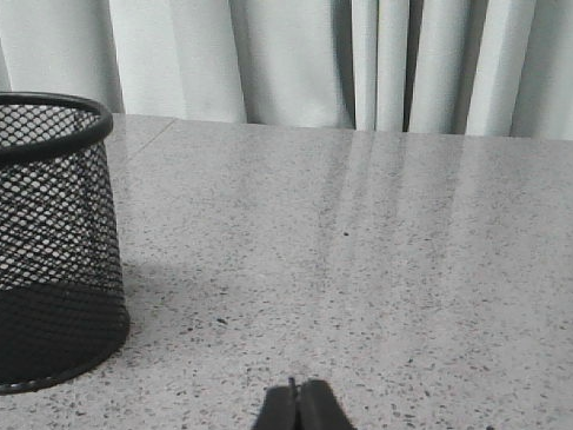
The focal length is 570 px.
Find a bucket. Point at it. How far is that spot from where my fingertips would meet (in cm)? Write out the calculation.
Where the fingertips would meet: pixel (303, 427), depth ≈ 11.7 cm
Bucket: pixel (12, 242), depth ≈ 20.2 cm
Ahead = object depth - fingertip depth = 20.2 - 11.7 = 8.5 cm
Right of the fingertips ≈ -10.1 cm
Down from the fingertips ≈ -4.2 cm
Distance = √(ahead² + right² + down²) = √(8.5² + (-10.1)² + (-4.2)²) = 13.9 cm
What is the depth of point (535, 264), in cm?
33.3
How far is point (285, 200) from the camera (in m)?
0.41
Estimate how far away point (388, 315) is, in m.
0.28
